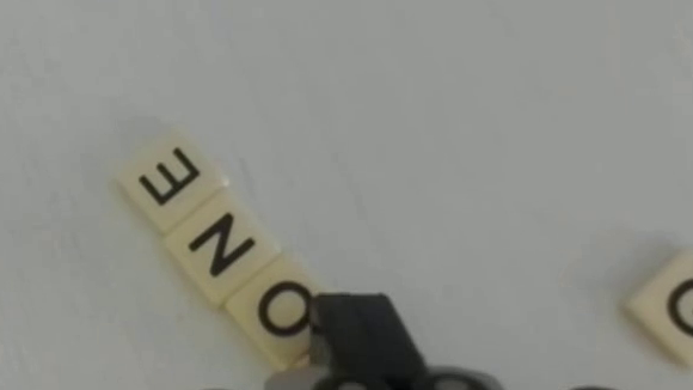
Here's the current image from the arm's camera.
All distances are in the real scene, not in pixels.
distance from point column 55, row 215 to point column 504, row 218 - 0.097 m
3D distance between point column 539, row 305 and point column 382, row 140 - 0.048 m
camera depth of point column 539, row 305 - 0.189 m
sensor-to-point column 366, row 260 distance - 0.189 m
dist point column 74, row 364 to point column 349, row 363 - 0.069 m
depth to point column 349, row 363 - 0.140 m
